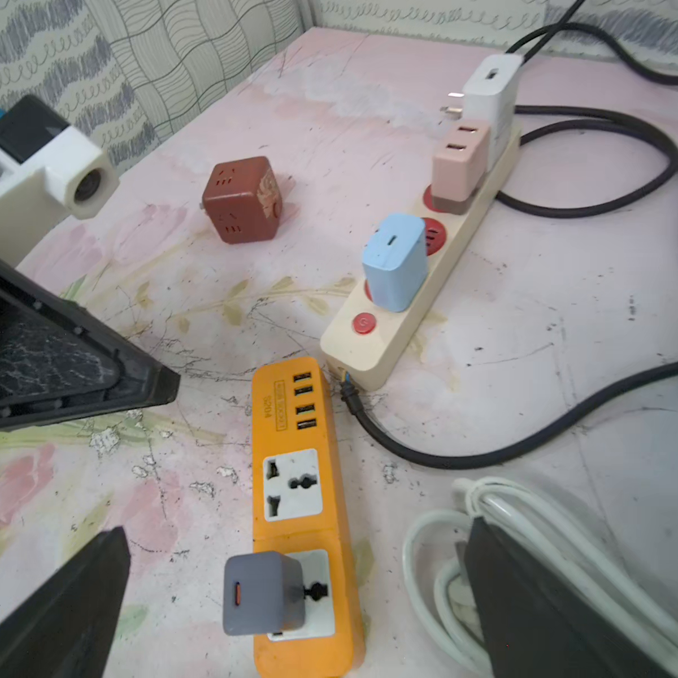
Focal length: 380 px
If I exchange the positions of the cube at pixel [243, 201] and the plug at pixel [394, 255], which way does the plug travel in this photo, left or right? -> Left.
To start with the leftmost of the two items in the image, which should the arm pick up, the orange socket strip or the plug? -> The orange socket strip.
